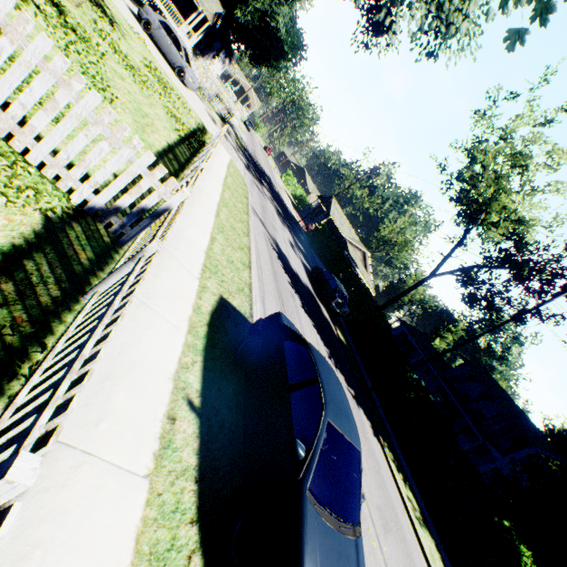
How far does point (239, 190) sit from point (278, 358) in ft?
42.3

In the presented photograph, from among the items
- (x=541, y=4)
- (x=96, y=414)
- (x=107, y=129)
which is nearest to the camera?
(x=96, y=414)

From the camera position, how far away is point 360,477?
15.0 feet

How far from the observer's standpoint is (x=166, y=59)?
20432mm

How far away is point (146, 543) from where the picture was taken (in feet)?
8.82

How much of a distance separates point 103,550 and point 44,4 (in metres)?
12.0

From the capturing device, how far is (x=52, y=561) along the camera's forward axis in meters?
2.12

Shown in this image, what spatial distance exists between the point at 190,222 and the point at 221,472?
19.3ft

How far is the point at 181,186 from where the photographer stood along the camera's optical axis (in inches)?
294

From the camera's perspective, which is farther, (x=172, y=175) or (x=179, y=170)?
(x=179, y=170)

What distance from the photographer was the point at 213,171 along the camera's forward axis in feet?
43.8

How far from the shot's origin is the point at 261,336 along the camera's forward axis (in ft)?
19.1

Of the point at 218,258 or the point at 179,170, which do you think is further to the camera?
the point at 179,170

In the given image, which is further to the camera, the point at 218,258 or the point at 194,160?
the point at 194,160

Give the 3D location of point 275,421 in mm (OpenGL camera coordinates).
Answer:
(-121, -2014, -4217)

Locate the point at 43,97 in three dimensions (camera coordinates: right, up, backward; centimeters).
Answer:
(-437, 340, -526)

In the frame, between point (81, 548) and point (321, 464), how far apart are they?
260 cm

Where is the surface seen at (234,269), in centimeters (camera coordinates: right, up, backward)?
(-146, 41, -861)

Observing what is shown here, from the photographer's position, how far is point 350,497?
13.6 feet

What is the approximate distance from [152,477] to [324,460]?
2.11m

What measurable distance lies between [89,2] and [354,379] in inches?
797

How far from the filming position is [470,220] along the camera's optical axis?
79.7 ft

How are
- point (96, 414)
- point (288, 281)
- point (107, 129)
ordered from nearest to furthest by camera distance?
1. point (96, 414)
2. point (107, 129)
3. point (288, 281)
